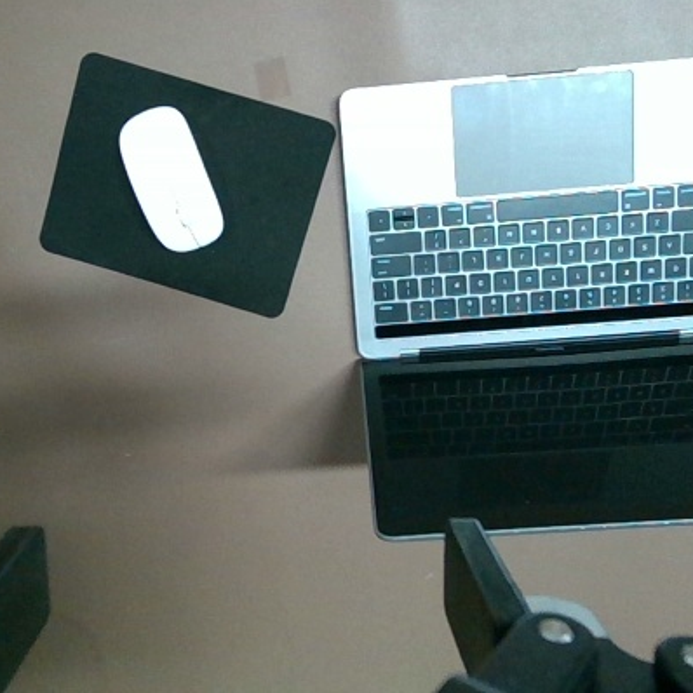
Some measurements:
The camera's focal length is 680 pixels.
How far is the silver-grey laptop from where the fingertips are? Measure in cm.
42.6 cm.

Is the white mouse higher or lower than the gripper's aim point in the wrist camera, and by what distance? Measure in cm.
Up 12.6 cm.

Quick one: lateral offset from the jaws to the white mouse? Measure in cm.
Left 9.0 cm.

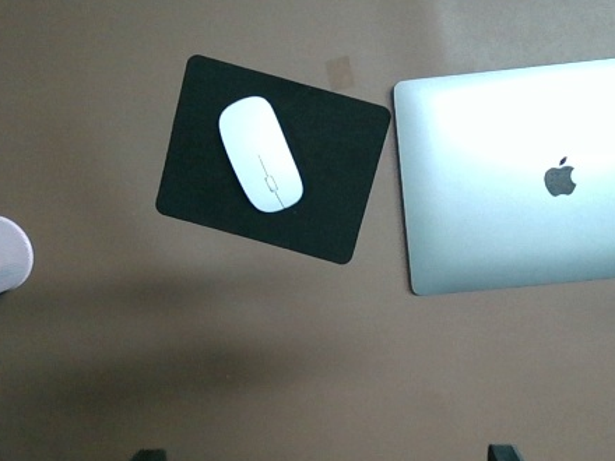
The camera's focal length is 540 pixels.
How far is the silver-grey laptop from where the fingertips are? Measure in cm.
43.3 cm.

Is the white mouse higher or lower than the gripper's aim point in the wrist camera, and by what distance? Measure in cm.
Up 13.3 cm.

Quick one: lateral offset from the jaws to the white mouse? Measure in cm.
Left 9.3 cm.

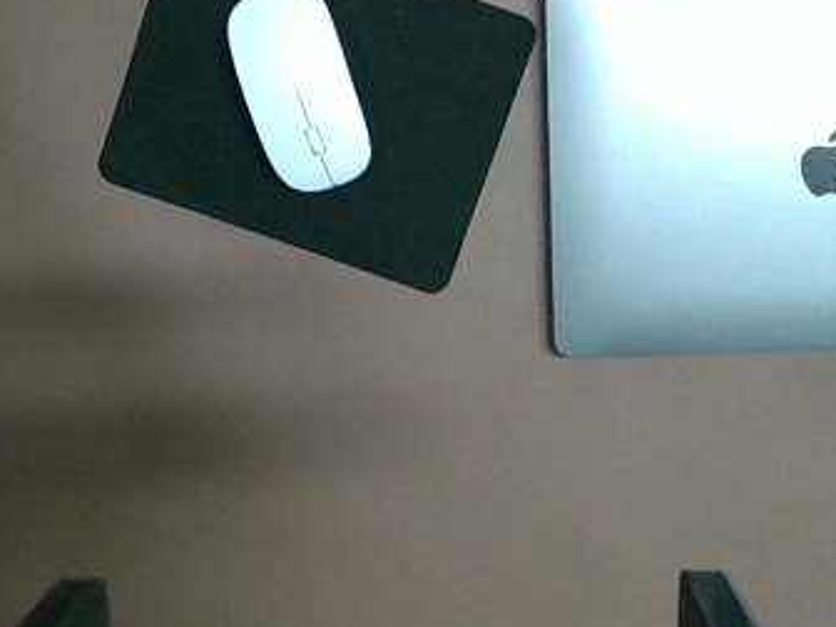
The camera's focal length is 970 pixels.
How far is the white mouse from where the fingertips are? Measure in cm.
38.4 cm.

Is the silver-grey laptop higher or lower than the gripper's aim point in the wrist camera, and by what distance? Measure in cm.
Up 7.1 cm.

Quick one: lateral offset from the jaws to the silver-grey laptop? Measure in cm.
Right 19.8 cm.

